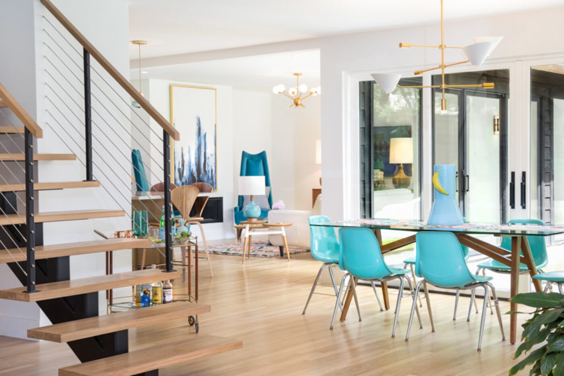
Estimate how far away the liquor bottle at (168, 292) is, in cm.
489.1
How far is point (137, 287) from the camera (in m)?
4.86
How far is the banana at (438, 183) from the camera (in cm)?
552.0
